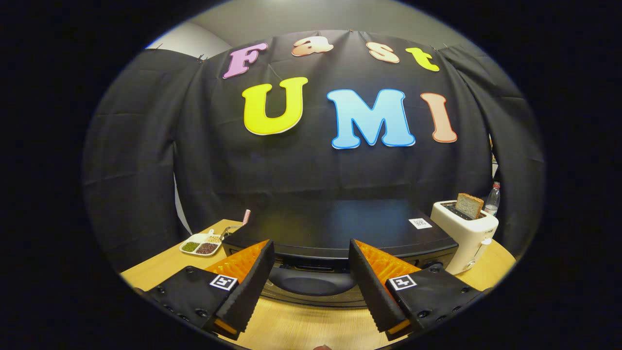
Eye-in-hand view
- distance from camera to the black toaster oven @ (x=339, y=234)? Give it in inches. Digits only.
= 8.4
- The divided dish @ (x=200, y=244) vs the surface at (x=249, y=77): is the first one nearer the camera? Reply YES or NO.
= YES.
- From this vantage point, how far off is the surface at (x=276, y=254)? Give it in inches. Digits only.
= 6.8
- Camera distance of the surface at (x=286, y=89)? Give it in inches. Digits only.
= 24.3
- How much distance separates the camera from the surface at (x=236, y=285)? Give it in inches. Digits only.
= 2.4
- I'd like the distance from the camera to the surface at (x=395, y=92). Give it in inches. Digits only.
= 22.2
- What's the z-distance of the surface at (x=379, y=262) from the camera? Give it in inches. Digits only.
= 3.7
